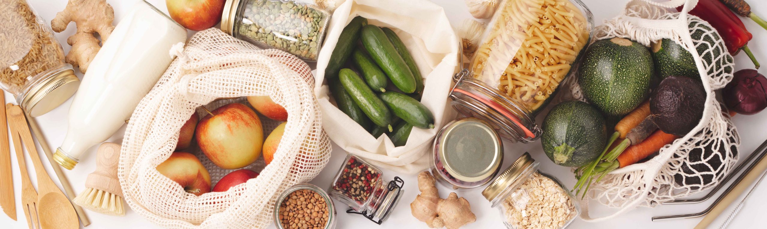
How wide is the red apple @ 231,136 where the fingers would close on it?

Approximately 7.4 centimeters

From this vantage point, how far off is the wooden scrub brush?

Approximately 54.6 centimeters

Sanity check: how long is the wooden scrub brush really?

Approximately 7.8 centimeters

